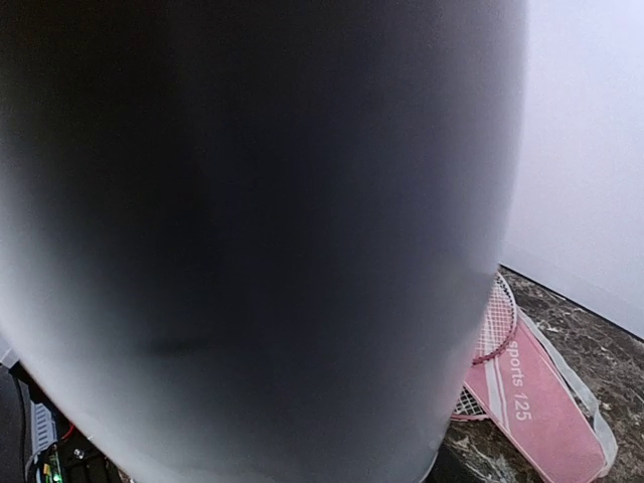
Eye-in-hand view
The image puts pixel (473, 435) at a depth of 13.1 inches.
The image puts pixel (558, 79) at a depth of 15.9 inches.
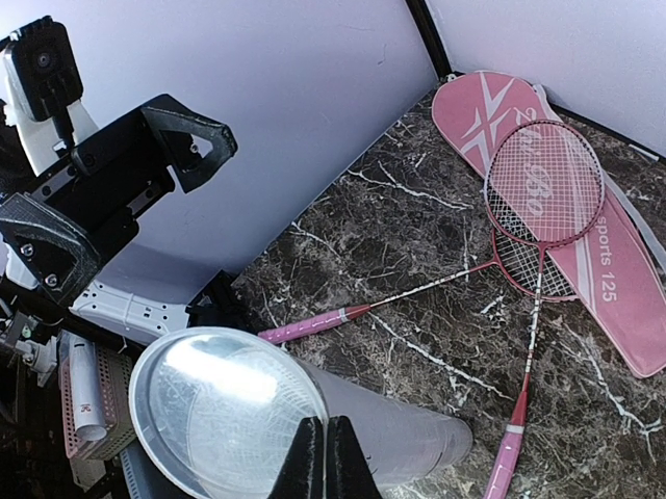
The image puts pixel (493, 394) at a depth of 15.8 inches.
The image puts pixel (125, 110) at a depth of 19.4 inches.
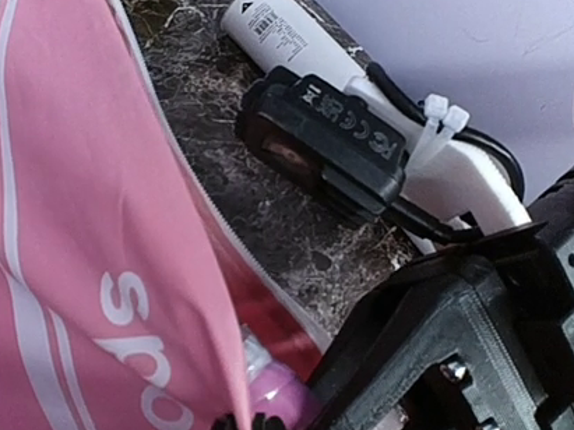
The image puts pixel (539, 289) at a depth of 4.3 inches.
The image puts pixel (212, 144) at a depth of 13.4 inches.
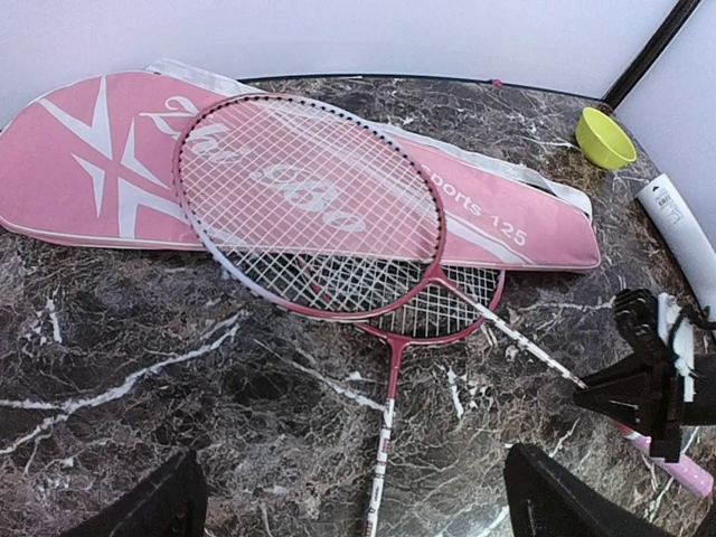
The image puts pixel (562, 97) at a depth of 23.4 inches.
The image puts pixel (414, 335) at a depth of 11.5 inches.
